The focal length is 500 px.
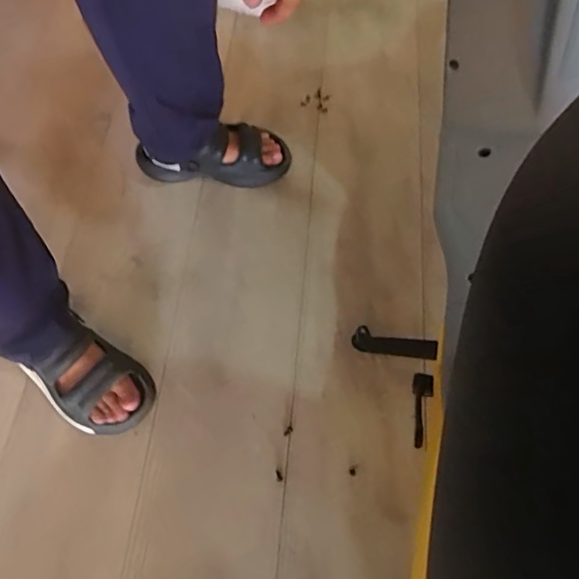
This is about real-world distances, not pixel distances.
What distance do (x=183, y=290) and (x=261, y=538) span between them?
1.271 ft

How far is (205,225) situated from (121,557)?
522 millimetres

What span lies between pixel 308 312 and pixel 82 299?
359 millimetres

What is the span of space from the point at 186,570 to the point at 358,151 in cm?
74.9

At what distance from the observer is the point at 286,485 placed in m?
0.701

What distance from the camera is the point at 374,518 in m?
0.672

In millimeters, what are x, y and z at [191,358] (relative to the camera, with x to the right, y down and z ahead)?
(-151, 107, 777)

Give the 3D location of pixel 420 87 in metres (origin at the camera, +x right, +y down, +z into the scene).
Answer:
(0.267, -0.412, 1.024)

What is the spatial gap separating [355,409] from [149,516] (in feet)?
1.054

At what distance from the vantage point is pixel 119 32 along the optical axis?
0.574 m

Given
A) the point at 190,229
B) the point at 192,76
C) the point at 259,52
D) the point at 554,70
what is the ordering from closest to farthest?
the point at 554,70 → the point at 192,76 → the point at 190,229 → the point at 259,52

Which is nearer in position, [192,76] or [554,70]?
[554,70]

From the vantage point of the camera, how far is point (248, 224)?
880 millimetres

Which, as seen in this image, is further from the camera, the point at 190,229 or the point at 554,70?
the point at 190,229

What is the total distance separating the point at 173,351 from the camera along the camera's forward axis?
2.552 feet

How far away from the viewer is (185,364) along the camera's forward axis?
0.773 metres

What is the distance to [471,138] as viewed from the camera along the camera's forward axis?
2.115 feet

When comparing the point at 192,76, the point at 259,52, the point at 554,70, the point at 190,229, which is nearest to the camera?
the point at 554,70

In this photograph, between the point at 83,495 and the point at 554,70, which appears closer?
the point at 554,70

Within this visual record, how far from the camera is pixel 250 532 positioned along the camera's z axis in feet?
2.227

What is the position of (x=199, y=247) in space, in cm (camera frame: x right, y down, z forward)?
(-15.5, -7.2, 86.2)

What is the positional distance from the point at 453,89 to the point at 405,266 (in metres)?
0.301

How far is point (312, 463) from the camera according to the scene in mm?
711
